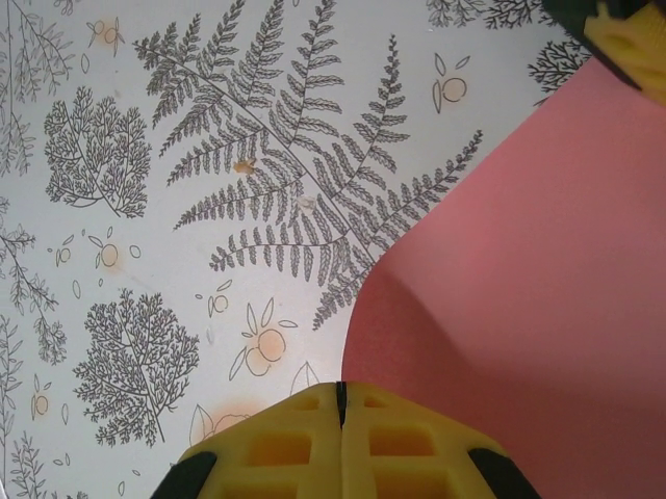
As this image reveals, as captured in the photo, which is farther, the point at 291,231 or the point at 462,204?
the point at 291,231

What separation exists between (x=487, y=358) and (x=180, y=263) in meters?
0.111

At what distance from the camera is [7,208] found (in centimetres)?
18.9

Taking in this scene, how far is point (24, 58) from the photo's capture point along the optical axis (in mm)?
193

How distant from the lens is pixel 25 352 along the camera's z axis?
0.177 m

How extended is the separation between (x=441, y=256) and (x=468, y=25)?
2.81 inches

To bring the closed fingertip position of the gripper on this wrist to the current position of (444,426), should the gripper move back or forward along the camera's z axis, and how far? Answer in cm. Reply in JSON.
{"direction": "back", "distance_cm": 2.4}

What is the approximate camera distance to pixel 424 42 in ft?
0.417

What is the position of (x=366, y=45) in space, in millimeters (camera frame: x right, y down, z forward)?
(10, -67, 134)

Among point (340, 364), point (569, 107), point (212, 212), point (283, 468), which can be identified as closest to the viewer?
point (283, 468)

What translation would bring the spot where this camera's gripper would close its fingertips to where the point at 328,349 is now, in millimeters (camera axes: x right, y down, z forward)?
(-4, -3, 36)

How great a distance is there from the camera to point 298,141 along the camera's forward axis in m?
0.139

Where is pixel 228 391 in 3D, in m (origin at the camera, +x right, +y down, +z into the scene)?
(-0.038, 0.050, 0.141)

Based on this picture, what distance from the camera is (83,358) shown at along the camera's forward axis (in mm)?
165

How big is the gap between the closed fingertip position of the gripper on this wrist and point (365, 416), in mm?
21

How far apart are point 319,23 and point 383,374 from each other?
0.118 m

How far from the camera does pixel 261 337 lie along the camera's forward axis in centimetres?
13.8

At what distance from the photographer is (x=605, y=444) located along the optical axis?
94 mm

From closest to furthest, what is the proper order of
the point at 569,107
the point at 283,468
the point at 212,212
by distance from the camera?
the point at 283,468 → the point at 569,107 → the point at 212,212

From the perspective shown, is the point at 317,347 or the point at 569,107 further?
the point at 317,347

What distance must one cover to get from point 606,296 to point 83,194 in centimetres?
19.2

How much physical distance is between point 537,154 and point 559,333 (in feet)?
0.152

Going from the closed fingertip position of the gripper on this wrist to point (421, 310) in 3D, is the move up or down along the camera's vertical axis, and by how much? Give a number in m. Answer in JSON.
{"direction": "up", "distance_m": 0.018}

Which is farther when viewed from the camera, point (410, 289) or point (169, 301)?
point (169, 301)

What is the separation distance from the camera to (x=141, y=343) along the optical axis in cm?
15.6

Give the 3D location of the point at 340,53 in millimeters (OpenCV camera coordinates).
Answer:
(2, -66, 137)

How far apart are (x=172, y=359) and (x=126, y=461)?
45 millimetres
